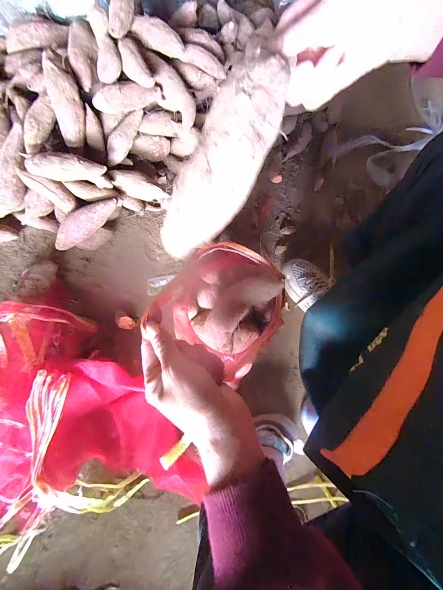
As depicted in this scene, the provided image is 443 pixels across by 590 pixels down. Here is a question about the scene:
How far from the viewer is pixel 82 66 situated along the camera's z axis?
1.818ft

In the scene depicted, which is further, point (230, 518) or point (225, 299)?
point (225, 299)

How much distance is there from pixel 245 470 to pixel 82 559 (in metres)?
0.607

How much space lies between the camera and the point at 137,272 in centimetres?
67.8

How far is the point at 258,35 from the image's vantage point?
677mm

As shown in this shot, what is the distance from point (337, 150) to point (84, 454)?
1.006 metres

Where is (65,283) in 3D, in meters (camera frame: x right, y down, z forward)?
(-0.389, -0.029, 0.661)

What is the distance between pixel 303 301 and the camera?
63.2 cm

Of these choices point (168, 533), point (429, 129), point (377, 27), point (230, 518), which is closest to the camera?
point (230, 518)

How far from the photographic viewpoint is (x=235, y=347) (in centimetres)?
33.6

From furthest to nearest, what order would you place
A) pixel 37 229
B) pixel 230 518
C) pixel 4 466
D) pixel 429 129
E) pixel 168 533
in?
1. pixel 429 129
2. pixel 37 229
3. pixel 168 533
4. pixel 4 466
5. pixel 230 518

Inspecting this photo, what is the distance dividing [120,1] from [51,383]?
750 mm

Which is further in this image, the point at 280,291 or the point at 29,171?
the point at 29,171

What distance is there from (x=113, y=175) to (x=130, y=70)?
0.715ft

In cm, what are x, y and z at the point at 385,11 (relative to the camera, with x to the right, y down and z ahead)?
(12.2, -21.0, 19.6)

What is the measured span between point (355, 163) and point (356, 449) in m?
0.862

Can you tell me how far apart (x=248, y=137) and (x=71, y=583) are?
81.2 centimetres

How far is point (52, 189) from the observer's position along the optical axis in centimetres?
59.6

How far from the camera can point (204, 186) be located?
0.208 metres

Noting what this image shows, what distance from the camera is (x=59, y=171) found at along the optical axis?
559 mm

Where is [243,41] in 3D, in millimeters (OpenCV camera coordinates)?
(58, -689, 717)

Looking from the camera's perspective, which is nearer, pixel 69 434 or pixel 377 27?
pixel 377 27

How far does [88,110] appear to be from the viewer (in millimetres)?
580
